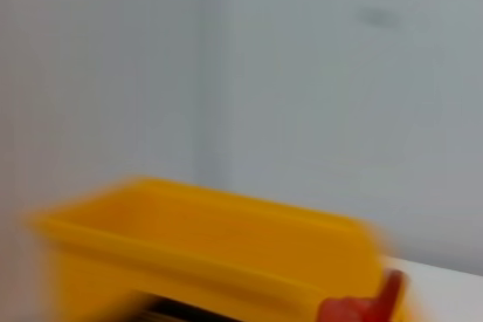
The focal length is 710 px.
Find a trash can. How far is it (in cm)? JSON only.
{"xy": [211, 245], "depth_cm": 53.3}
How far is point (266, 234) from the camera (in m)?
0.52
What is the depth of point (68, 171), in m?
0.60
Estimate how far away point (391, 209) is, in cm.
80.9
